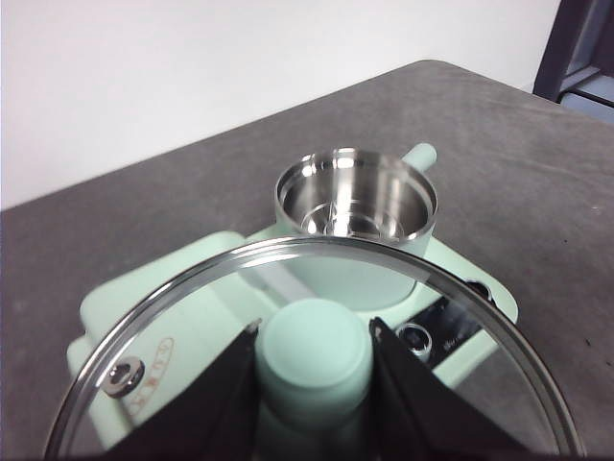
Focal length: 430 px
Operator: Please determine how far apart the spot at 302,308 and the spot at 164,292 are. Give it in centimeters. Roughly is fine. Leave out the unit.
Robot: 8
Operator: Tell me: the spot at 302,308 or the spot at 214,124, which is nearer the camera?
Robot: spot at 302,308
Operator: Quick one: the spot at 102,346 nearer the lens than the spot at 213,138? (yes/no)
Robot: Yes
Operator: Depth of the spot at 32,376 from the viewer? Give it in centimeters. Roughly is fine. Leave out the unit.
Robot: 42
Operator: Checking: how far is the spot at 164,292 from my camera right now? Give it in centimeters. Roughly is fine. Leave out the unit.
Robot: 16
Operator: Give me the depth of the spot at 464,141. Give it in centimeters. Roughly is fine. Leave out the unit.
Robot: 76
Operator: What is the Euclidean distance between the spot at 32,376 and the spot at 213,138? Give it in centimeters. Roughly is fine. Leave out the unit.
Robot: 47
